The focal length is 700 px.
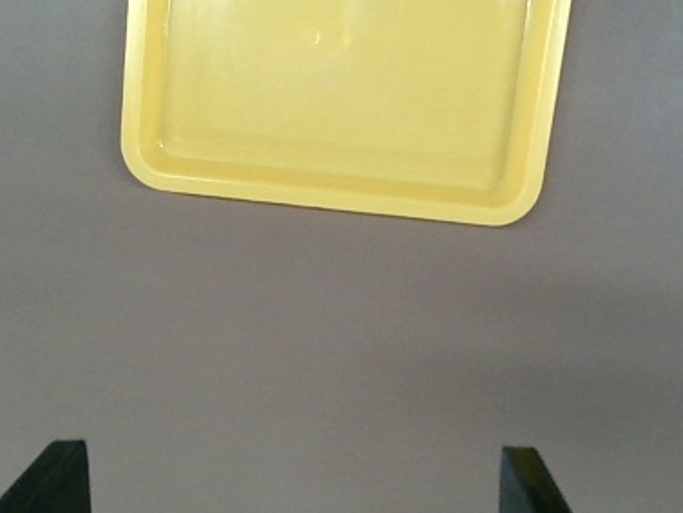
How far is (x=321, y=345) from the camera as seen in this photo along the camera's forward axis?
61.1cm

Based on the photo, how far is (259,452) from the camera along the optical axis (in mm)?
635

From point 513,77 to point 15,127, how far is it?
409 millimetres

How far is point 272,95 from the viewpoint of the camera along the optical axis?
561 mm

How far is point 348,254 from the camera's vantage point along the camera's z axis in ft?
1.943

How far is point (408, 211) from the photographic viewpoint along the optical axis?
0.563 meters

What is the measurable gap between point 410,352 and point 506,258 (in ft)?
0.379

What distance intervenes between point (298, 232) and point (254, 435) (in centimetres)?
18.7

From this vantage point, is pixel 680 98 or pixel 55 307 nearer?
pixel 680 98

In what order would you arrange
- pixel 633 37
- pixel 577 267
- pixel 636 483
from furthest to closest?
pixel 636 483
pixel 577 267
pixel 633 37

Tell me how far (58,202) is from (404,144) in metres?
0.291

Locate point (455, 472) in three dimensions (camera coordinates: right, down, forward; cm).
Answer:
(10.2, 19.2, 63.9)

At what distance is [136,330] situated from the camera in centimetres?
60.8

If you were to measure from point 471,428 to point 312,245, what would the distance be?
0.710 feet

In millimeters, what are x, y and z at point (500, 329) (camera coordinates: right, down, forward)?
(137, 62, 608)

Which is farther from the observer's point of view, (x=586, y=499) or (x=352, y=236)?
(x=586, y=499)

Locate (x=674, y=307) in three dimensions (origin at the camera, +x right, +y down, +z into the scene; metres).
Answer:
(0.287, 0.043, 0.604)

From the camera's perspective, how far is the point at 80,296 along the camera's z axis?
0.601 metres

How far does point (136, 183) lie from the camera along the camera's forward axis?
57.8 centimetres

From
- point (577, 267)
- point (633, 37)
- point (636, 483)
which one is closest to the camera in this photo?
point (633, 37)

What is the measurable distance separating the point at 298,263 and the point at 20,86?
0.268 metres

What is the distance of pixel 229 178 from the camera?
0.557 metres

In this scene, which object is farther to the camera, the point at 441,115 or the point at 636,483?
the point at 636,483
